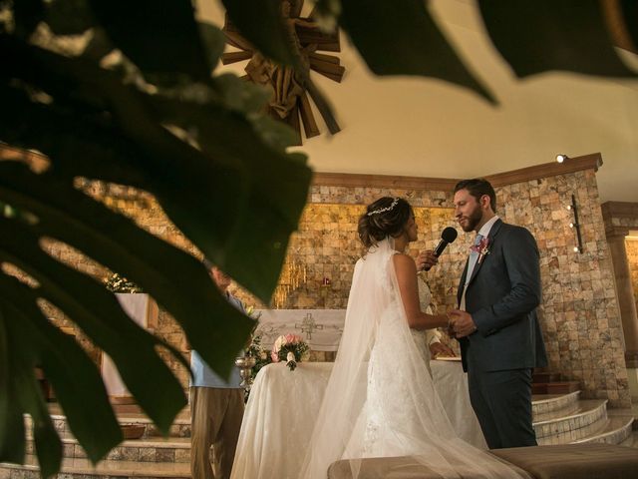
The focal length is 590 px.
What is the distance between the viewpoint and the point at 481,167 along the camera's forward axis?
10.4 meters

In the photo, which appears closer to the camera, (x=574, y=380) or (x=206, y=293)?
(x=206, y=293)

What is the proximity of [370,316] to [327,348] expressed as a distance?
532 cm

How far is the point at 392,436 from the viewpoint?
9.26 feet

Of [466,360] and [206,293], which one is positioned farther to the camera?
[466,360]

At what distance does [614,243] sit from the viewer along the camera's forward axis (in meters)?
12.2

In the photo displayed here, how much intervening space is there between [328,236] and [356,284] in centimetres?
714

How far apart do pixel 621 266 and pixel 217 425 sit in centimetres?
1063

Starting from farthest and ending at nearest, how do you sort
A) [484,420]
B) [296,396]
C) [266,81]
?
[266,81]
[296,396]
[484,420]

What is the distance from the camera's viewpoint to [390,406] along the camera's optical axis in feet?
9.57

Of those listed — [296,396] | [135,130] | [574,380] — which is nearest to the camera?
[135,130]

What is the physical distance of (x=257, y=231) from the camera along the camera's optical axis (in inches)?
8.6

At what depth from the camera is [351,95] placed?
32.3 feet

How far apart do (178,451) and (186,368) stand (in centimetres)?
535

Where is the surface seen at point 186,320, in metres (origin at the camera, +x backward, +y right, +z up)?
(-0.24, -0.05, -0.03)

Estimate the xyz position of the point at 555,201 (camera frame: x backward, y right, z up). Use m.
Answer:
(-9.68, 3.89, 0.63)

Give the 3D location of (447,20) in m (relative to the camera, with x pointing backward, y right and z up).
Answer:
(-8.26, 1.80, 3.07)

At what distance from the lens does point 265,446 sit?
3.83 m

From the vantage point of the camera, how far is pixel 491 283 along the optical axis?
3020mm

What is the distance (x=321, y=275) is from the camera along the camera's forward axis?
10258 millimetres

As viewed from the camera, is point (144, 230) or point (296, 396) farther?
point (296, 396)

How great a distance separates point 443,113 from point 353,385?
7.55 m

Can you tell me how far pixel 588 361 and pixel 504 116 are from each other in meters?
4.06
